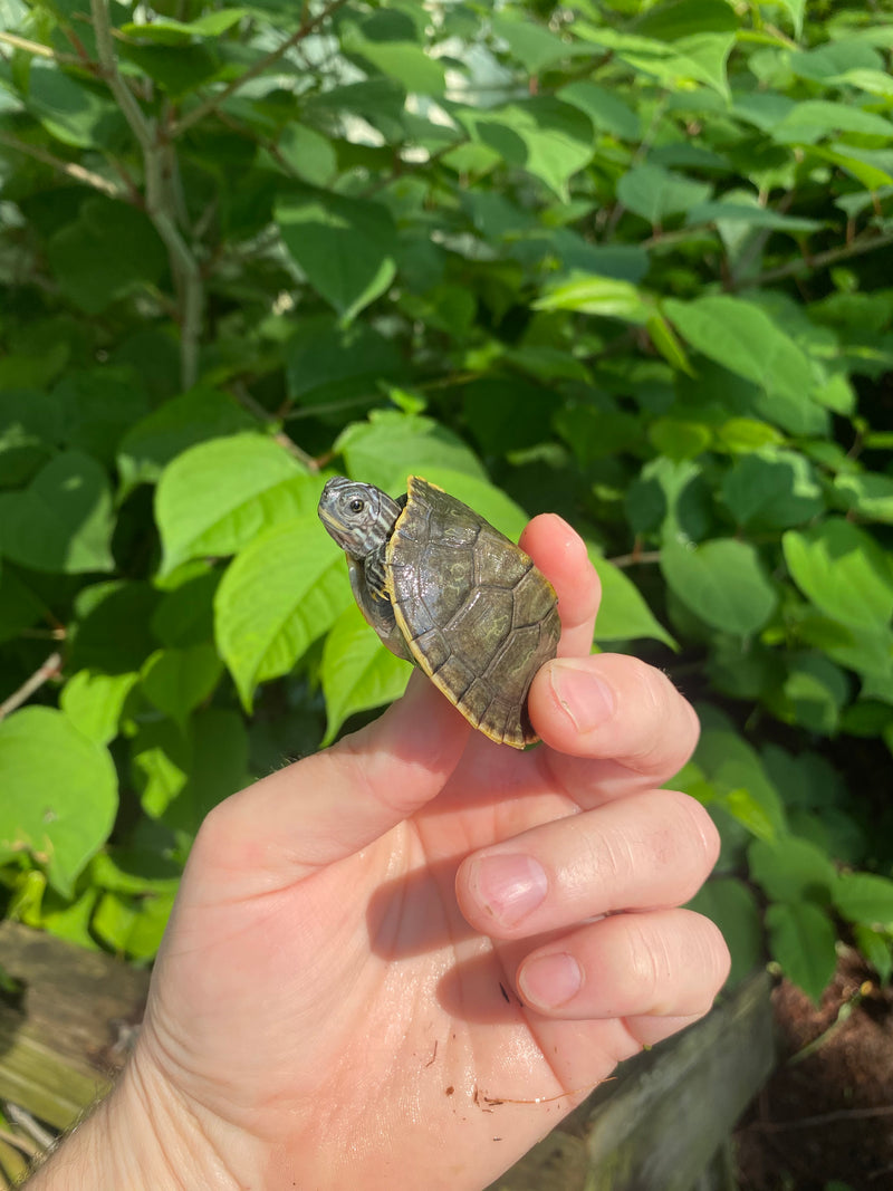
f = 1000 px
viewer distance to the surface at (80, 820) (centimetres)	42
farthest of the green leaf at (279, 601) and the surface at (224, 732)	surface at (224, 732)
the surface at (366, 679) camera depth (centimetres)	35
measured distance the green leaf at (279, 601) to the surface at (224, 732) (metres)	0.16
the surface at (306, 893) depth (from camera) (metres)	0.37
